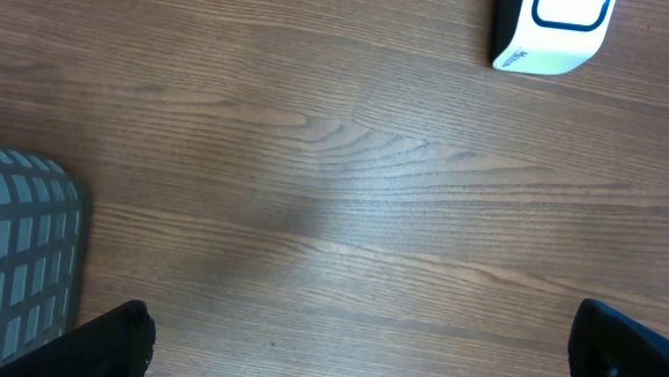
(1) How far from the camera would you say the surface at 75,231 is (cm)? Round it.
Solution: Its depth is about 33 cm.
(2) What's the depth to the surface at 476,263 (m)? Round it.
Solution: The camera is 0.41 m from the surface at 476,263.
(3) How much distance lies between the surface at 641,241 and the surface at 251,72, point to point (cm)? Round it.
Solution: ~47 cm
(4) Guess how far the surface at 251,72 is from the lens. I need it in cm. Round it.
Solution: It's about 38 cm away.
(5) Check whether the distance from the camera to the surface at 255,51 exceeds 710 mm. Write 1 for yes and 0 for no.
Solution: 0
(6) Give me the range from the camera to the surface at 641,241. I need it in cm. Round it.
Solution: Roughly 42 cm.
